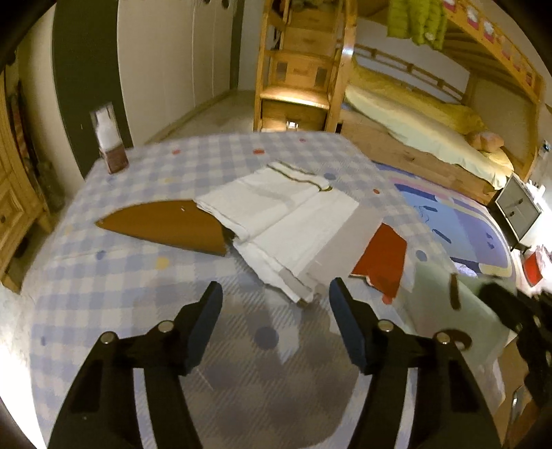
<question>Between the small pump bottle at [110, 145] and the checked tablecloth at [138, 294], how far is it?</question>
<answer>19.4 centimeters</answer>
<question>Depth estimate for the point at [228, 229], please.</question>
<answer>14.8 centimeters</answer>
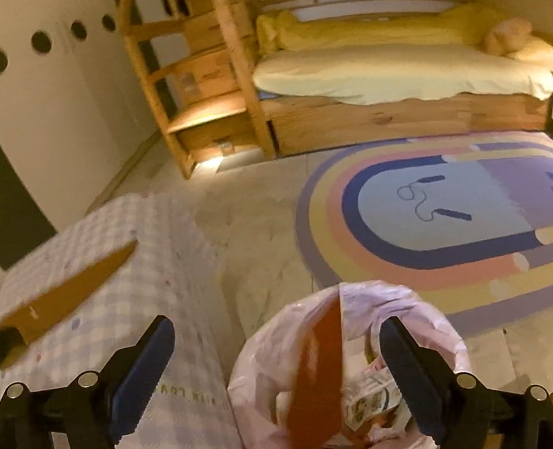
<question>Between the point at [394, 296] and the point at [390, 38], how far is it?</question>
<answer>202.0 centimeters</answer>
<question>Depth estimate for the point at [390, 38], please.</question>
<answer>162.5 centimeters</answer>
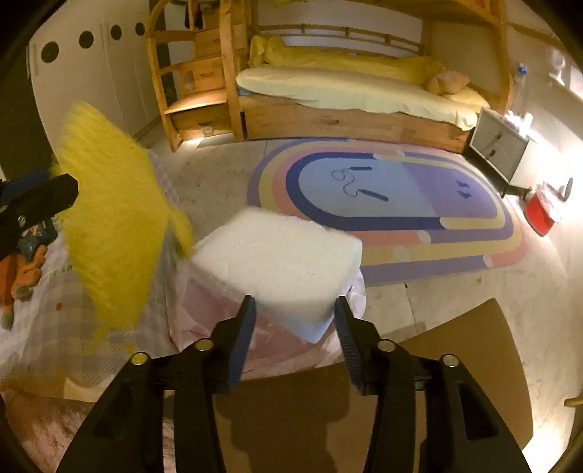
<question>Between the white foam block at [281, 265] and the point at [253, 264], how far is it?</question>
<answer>1.7 centimeters</answer>
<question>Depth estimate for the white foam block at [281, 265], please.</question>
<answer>12.8 centimeters</answer>
